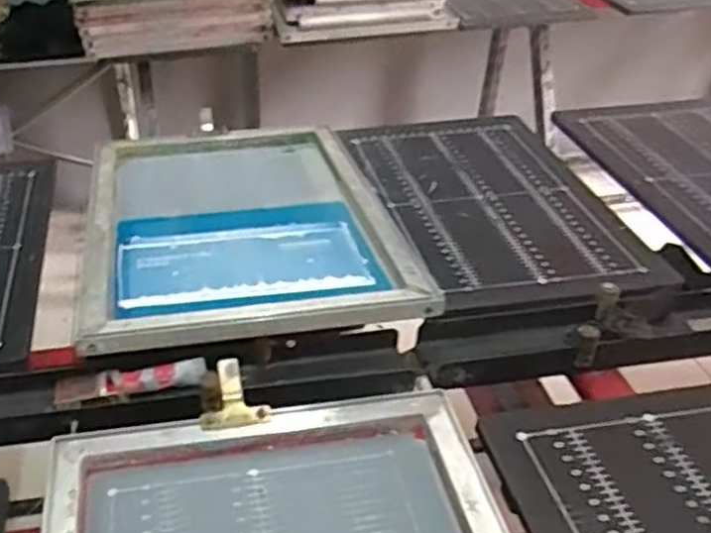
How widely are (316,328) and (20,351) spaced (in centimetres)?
42.5

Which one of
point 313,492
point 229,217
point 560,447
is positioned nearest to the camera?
point 313,492

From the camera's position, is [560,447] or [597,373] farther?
[597,373]

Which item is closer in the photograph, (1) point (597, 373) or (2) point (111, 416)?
(2) point (111, 416)

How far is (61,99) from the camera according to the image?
2.658 m

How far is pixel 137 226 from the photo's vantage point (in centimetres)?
118.7

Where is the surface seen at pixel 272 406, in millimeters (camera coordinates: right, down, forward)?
(-102, 171, 874)

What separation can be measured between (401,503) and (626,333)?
1.321 feet

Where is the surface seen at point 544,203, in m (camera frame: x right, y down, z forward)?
(0.332, -0.110, 1.364)

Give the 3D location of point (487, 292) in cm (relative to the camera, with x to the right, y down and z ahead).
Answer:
(19.4, 4.1, 112.9)

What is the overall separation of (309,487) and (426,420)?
0.535ft

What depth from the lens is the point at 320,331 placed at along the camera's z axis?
0.965 meters

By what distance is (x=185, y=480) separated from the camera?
80.1 centimetres

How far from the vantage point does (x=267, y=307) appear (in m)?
0.957

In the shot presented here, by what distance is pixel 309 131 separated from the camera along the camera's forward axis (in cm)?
151.3

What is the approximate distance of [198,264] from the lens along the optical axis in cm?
108.2

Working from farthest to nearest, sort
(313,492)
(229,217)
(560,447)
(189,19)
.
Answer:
(189,19), (229,217), (560,447), (313,492)

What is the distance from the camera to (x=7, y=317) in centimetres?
104.0

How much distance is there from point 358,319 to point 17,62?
1.928 meters

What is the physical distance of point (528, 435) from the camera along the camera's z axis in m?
0.904

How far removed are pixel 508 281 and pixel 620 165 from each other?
515 mm

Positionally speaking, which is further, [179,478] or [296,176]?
[296,176]

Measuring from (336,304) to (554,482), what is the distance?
0.335 metres
